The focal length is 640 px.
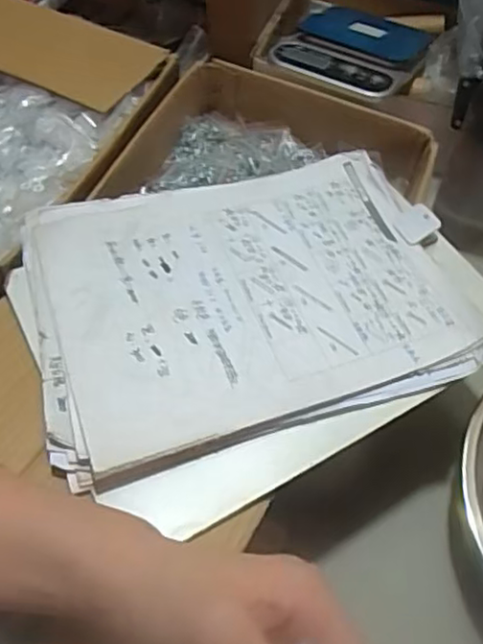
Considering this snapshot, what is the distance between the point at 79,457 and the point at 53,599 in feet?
0.264

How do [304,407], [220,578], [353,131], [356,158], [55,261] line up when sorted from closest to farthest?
[220,578], [304,407], [55,261], [356,158], [353,131]

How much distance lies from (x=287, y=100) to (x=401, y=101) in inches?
4.87

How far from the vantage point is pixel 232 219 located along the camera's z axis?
0.507 metres

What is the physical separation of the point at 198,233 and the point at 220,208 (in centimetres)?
3.1

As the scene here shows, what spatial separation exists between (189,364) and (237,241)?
11.6 cm

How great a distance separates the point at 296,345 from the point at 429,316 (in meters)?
0.102

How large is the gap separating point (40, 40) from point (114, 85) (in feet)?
0.340

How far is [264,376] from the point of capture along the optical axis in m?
0.423

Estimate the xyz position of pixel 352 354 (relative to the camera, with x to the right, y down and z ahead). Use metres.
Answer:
(0.077, 0.021, 0.441)

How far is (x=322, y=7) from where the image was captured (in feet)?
2.490

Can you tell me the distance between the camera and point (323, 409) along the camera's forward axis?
41.6 centimetres

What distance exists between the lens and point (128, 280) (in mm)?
464

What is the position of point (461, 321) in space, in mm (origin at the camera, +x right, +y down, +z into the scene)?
(158, -2, 451)

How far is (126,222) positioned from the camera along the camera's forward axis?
1.624 feet

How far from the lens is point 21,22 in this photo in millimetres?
657

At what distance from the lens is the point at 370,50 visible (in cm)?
66.8

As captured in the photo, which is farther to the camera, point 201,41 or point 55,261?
point 201,41

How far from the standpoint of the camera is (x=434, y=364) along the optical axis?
43.6 cm

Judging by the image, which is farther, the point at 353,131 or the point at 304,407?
the point at 353,131

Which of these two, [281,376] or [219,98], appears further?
[219,98]

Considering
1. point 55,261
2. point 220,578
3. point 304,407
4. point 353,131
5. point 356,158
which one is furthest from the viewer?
point 353,131

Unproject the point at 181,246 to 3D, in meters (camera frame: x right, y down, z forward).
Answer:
(-0.046, -0.059, 0.487)
